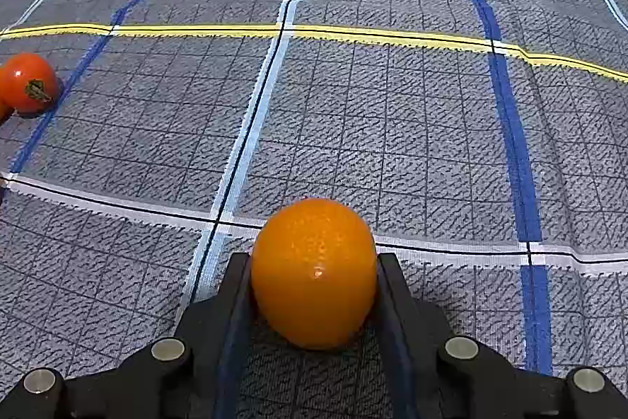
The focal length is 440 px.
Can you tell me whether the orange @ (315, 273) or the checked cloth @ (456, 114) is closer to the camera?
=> The orange
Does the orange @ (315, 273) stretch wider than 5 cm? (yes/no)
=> No
